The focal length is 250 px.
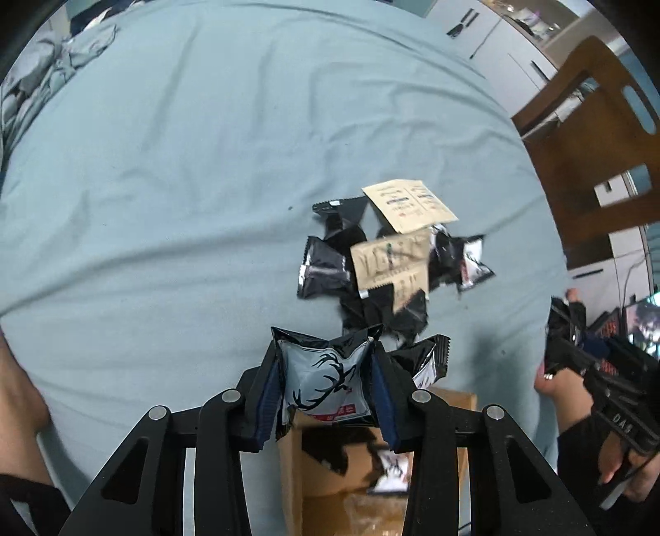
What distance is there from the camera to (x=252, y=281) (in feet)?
0.65

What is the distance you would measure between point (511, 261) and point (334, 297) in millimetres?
265

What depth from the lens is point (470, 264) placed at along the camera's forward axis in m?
0.26

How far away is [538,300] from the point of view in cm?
29.8

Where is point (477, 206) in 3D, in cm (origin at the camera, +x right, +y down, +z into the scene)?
(19.8, -9.8, 28.3)

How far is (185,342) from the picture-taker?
176mm

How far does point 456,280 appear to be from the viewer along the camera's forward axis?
0.835 feet

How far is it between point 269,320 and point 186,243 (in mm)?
95

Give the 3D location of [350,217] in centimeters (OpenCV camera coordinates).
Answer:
(1.9, -5.2, 20.1)

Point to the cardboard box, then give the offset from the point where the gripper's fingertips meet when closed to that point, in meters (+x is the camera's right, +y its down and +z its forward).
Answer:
(462,399), offset (0.116, 0.067, 0.049)

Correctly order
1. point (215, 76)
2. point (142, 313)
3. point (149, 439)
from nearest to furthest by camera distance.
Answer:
point (149, 439) < point (142, 313) < point (215, 76)

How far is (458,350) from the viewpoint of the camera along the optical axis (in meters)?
0.24

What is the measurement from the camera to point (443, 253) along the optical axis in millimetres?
235

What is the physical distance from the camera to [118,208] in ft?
0.55

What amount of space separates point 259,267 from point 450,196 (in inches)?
9.19

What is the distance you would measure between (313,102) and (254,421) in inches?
11.94

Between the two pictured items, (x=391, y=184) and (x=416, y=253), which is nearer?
(x=416, y=253)

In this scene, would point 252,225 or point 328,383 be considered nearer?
point 328,383

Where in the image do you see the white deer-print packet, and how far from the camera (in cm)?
[320, 382], 9.9 cm
